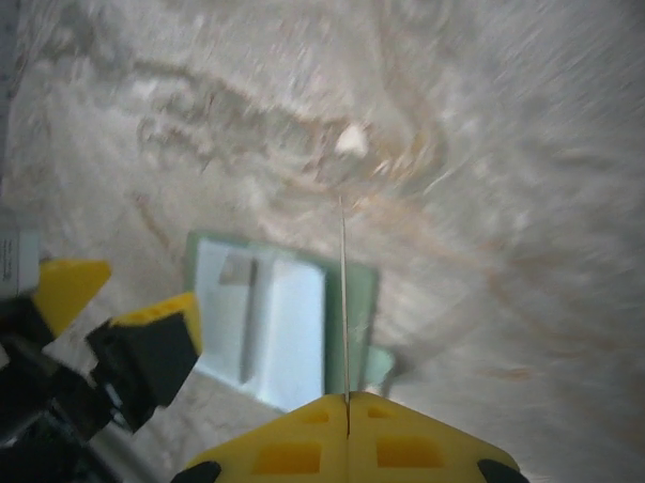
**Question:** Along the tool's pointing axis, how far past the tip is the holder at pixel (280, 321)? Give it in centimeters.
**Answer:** The remaining forward travel before the fingers are even with the holder at pixel (280, 321) is 15.1 centimeters.

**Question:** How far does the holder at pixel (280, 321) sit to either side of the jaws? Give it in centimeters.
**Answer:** I need to move sideways to line up with the holder at pixel (280, 321), and the move is 4.0 centimeters to the left.

